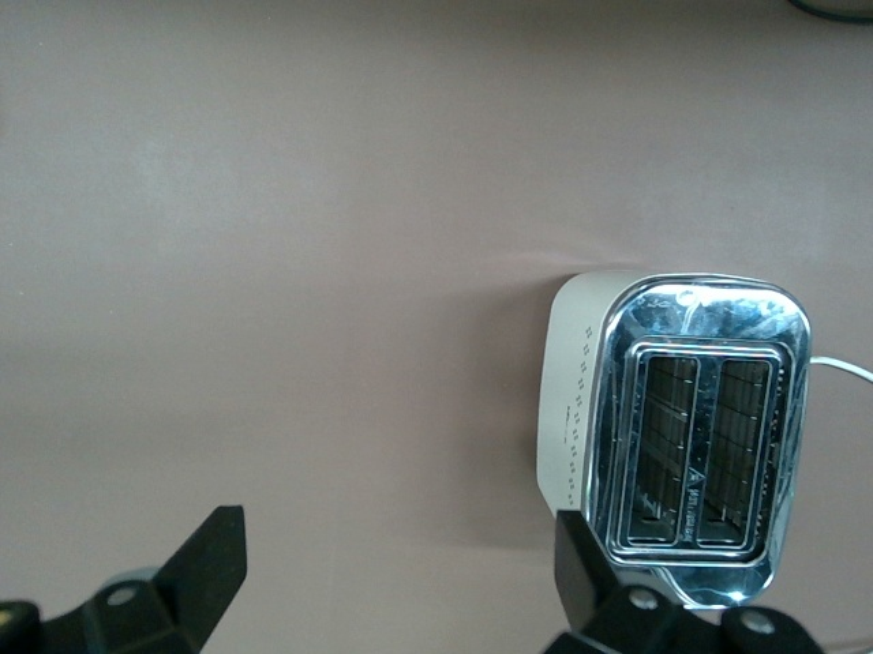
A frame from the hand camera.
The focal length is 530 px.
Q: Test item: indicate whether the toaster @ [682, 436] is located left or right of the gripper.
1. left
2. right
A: 2
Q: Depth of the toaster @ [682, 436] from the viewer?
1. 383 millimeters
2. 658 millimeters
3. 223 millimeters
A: 1
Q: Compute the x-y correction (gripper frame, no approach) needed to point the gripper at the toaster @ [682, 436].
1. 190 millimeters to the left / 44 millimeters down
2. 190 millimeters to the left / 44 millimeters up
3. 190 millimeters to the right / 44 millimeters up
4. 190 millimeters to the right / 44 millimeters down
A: 4
